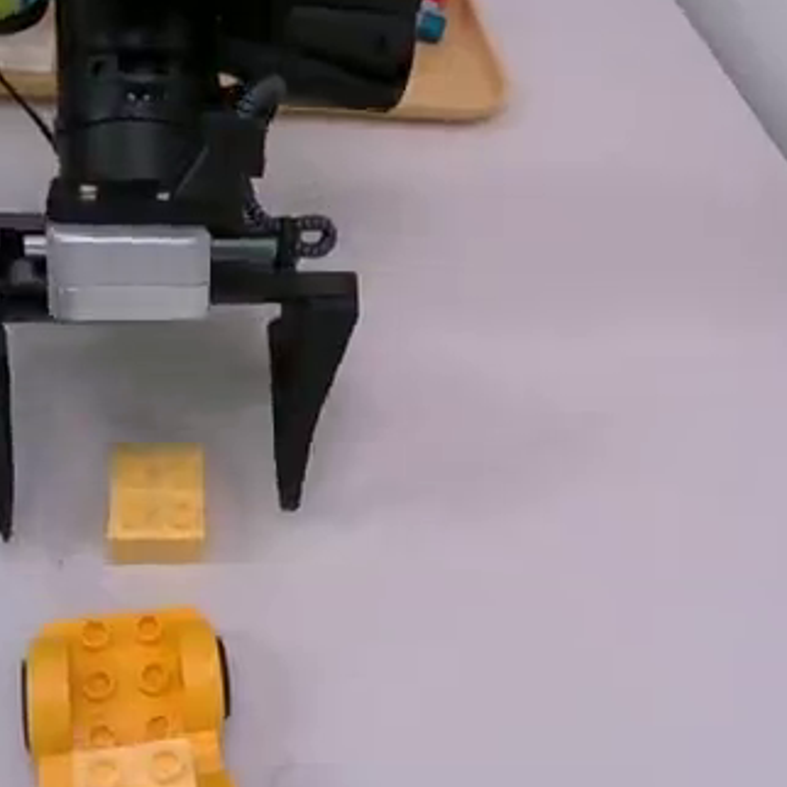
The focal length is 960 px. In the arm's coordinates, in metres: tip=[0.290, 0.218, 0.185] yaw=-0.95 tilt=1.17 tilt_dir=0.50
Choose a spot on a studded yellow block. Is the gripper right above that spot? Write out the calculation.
Studded yellow block: pixel (157, 480)
Spot straight below the gripper: below the picture
Offset right in the picture ≈ -0.040 m
Offset up in the picture ≈ 0.155 m
Picture right, in the arm's axes = (cos(yaw), sin(yaw)) = (cos(-0.95), sin(-0.95)) = (0.582, -0.813)
Picture up, in the arm's axes = (-sin(yaw), cos(yaw)) = (0.813, 0.582)
Move = offset right · picture right + offset up · picture up = -0.040 · (0.582, -0.813) + 0.155 · (0.813, 0.582) = (0.103, 0.123) m
Target = tip + move = (0.290, 0.218) + (0.103, 0.123) = (0.393, 0.341) m
Length of the move = √(0.103² + 0.123²) = 0.160 m
Lined up (within 0.02 m)? 0.160 ≥ 0.02, so no
